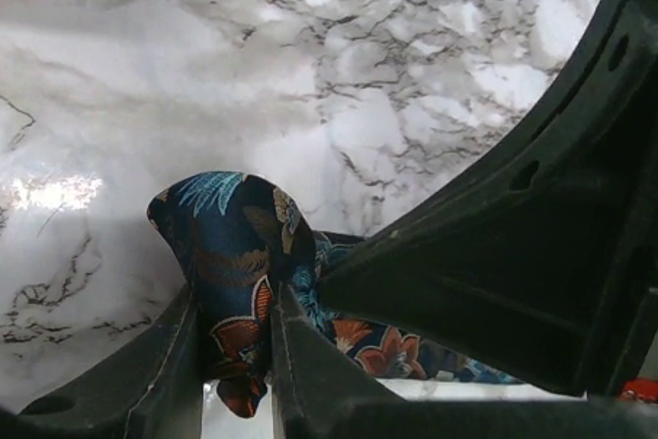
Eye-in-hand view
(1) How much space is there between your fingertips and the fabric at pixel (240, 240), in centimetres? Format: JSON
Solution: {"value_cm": 3.1}
